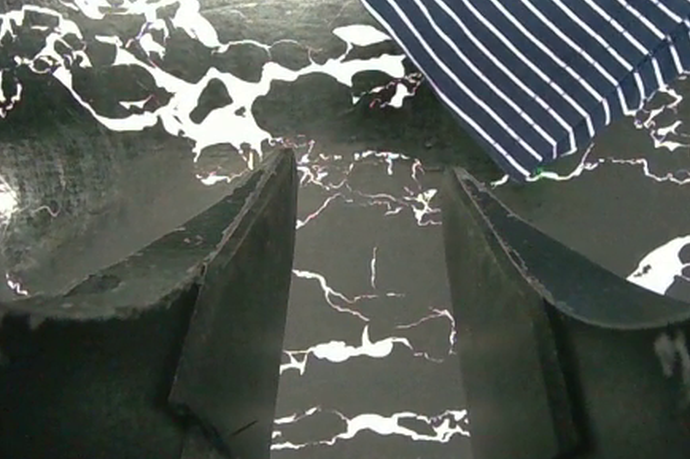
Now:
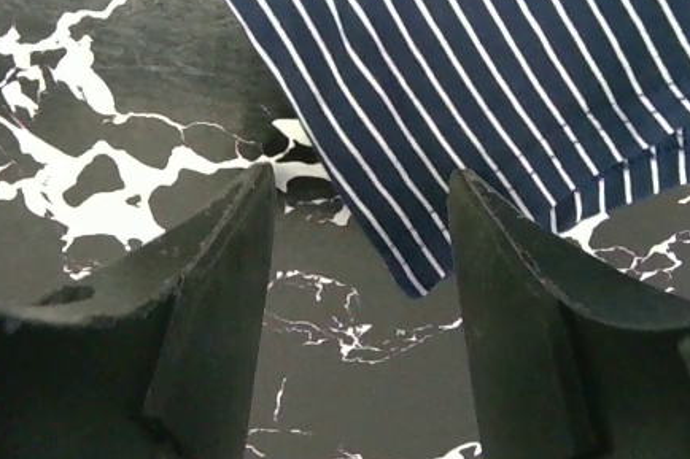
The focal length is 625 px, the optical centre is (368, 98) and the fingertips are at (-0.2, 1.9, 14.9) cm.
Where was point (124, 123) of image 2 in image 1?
[226, 51]
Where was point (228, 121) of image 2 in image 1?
[302, 35]
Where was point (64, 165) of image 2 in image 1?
[188, 92]
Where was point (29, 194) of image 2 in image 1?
[165, 119]
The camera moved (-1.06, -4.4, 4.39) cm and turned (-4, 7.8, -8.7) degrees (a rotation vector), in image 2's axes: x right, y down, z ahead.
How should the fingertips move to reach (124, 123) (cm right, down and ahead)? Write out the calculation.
Match in image 1: (226, 51)
Lens distortion: small
With the camera's turn undone = (226, 51) rotated by (4, -7.8, 8.7) degrees = (144, -25)
Shift in y = -25 - 123 = -148 px
Pixels from centre = -25 - 98 = -123 px
Depth = (focal length * move down - pixels from centre * move ahead) / shift = (625 * (-4.4) - (-123) * 4.39) / (-148) = (-2750 - (-539.97)) / (-148) = -2210.03 / (-148) = 14.9 cm
Right of the camera = (x - centre x) * depth / focal length = (124 - 368) * 14.9 / 625 = -5.8 cm
Down from the camera = (y - centre y) * depth / focal length = (123 - 98) * 14.9 / 625 = 0.6 cm
From the fingertips = (right, down, depth) - fingertips = (-5.8, 0.6, 14.9) - (-0.2, 1.9, 14.9) = (-5.6, -1.3, 0.0) cm
Would closing now pinch that exact spot? no
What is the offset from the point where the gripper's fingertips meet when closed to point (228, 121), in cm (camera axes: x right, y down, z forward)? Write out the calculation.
Match in image 1: (302, 35)
Lens distortion: small
With the camera's turn undone = (302, 35) rotated by (4, -7.8, 8.7) degrees = (227, -28)
Shift in y = -28 - 121 = -149 px
Pixels from centre = -28 - 98 = -126 px
Depth = (focal length * move down - pixels from centre * move ahead) / shift = (625 * (-4.4) - (-126) * 4.39) / (-149) = (-2750 - (-553.14)) / (-149) = -2196.86 / (-149) = 14.7 cm
Right of the camera = (x - centre x) * depth / focal length = (228 - 368) * 14.7 / 625 = -3.3 cm
Down from the camera = (y - centre y) * depth / focal length = (121 - 98) * 14.7 / 625 = 0.5 cm
From the fingertips = (right, down, depth) - fingertips = (-3.3, 0.5, 14.7) - (-0.2, 1.9, 14.9) = (-3.1, -1.4, -0.2) cm
Would closing now pinch that exact spot? maybe
